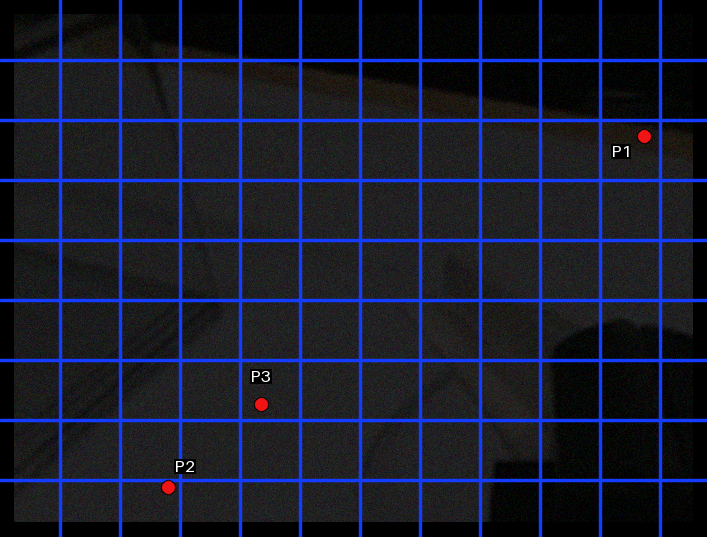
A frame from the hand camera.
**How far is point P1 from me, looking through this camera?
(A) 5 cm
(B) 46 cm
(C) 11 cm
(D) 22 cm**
(B)

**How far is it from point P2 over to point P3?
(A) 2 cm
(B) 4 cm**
(B)

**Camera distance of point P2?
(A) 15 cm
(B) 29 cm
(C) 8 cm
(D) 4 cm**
(B)

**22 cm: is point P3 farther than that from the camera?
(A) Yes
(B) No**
(A)

